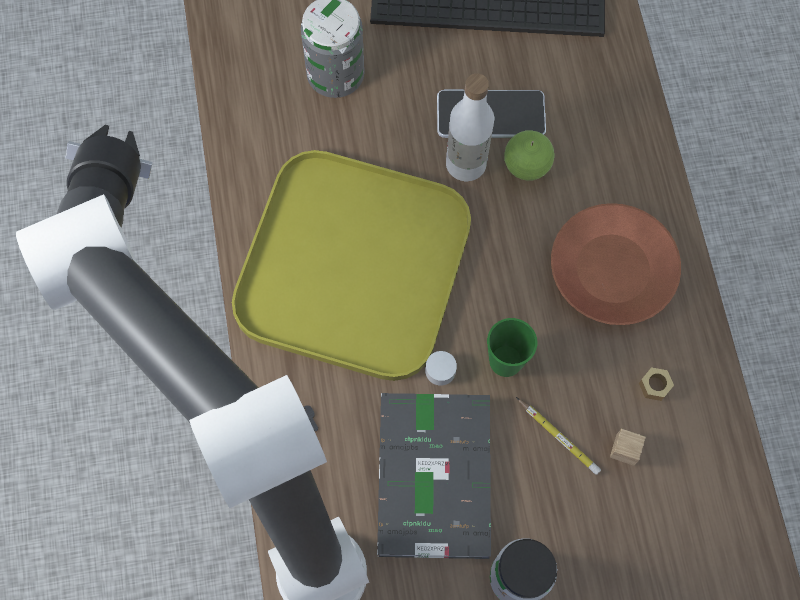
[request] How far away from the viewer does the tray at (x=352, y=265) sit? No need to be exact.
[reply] 1.7 m
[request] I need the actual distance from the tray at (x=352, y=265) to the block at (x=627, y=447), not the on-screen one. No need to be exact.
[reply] 0.5 m
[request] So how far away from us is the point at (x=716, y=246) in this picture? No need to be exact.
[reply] 2.7 m
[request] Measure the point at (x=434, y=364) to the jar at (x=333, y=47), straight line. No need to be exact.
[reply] 0.5 m
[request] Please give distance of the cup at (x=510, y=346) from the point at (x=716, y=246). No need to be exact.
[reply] 1.2 m
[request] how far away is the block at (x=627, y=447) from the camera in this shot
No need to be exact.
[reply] 1.6 m
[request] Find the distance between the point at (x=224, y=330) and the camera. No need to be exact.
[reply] 2.6 m
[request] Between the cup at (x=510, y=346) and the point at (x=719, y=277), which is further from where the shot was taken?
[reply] the point at (x=719, y=277)
